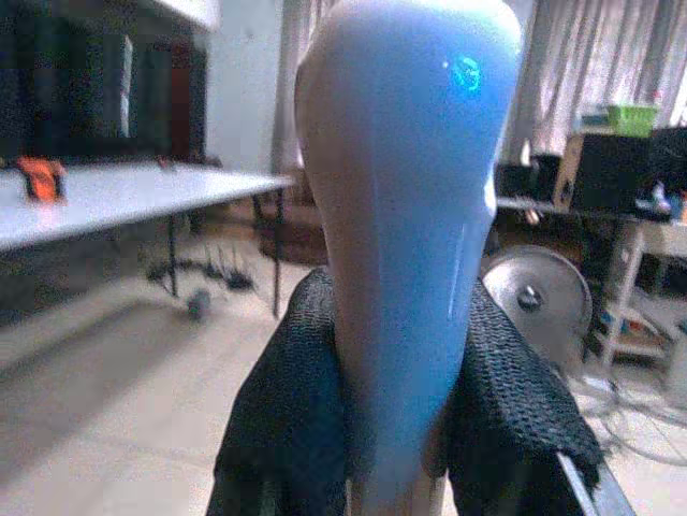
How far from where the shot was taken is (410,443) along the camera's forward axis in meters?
0.07

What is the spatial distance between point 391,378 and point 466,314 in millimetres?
14

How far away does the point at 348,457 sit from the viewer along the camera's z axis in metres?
0.07

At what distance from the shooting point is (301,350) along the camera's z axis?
6.5 cm

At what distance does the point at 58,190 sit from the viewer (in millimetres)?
974

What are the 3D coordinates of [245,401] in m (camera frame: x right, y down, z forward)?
(-0.015, 0.020, 0.063)

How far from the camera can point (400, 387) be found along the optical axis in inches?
2.44

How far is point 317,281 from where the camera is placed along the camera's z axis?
0.08 metres

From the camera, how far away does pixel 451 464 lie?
66 mm

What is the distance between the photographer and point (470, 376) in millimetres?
65

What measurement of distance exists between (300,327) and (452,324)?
0.02 m

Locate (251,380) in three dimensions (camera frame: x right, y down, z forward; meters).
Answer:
(-0.014, 0.018, 0.066)
